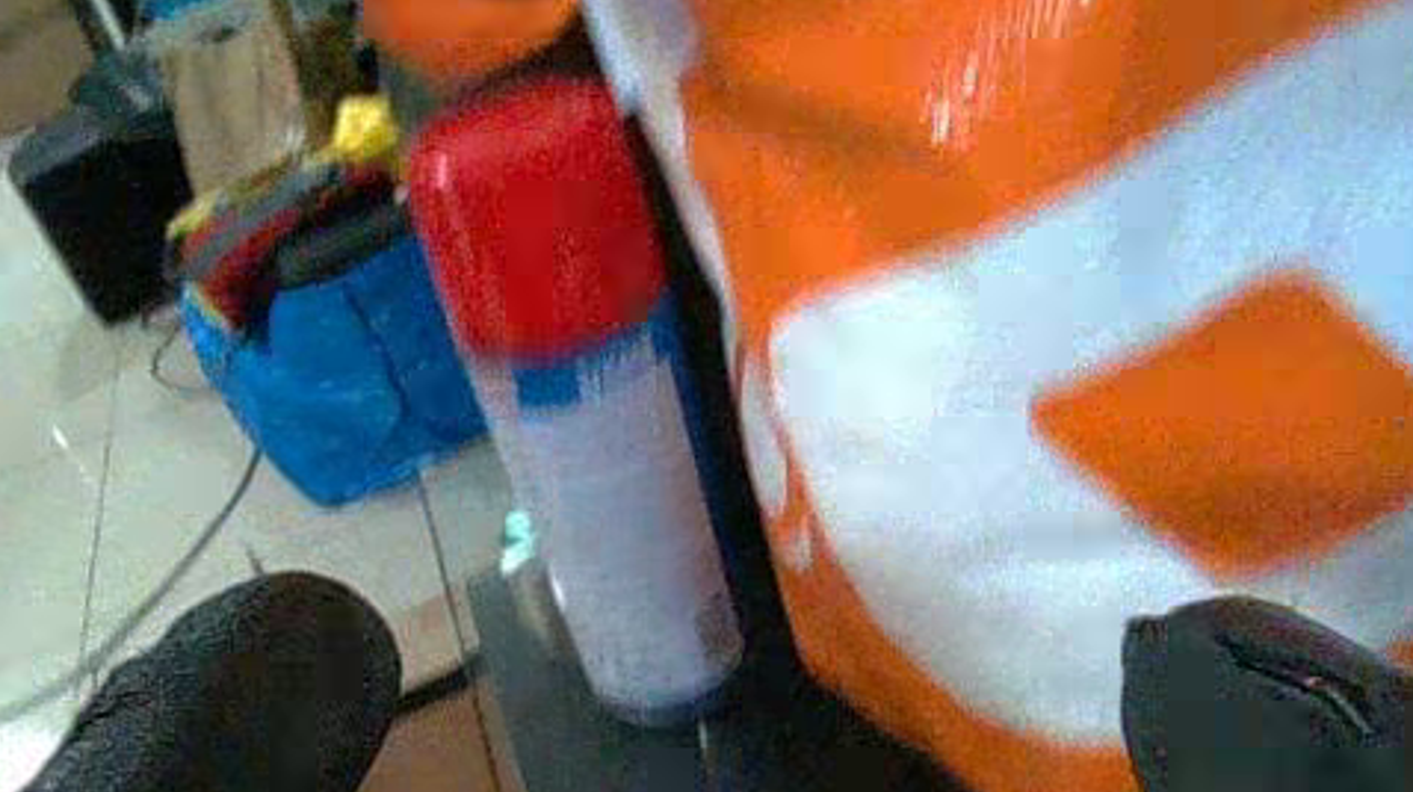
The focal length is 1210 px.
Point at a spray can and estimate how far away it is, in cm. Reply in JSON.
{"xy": [533, 217], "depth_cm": 29.7}
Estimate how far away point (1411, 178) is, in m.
0.189
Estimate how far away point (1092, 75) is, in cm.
18.1
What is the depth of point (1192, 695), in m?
0.088
